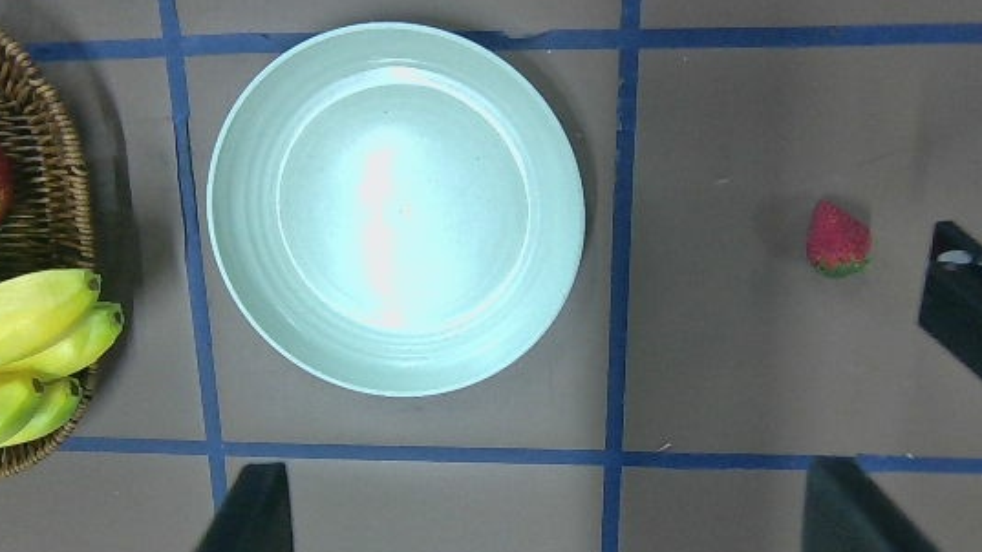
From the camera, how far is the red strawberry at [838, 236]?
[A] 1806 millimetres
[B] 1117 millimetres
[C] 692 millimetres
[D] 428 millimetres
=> [D]
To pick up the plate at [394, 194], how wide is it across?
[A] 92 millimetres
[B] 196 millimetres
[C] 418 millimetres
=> [B]
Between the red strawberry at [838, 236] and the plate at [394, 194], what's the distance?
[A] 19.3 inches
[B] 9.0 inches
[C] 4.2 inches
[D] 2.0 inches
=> [B]
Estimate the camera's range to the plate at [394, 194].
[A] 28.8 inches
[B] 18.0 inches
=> [B]
